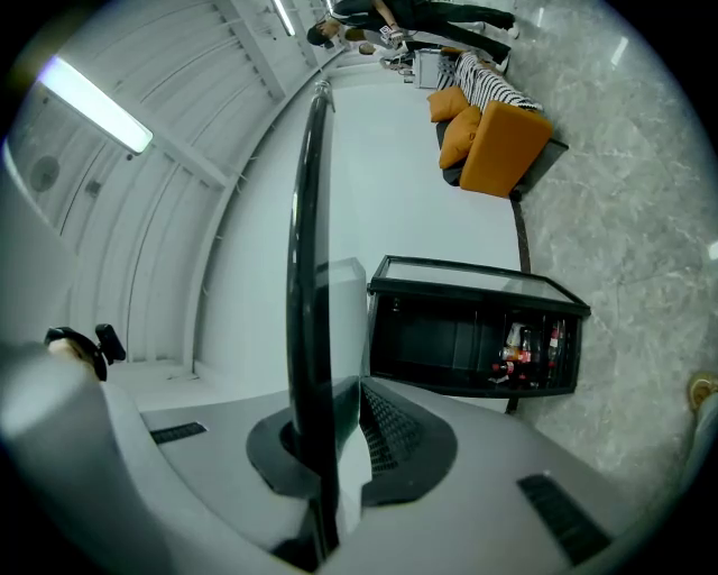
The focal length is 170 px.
Give a pixel on a fridge, and its distance along the optical axis in inches. (Use "n/a" if it's out of view.)
(471,336), 31.1 in
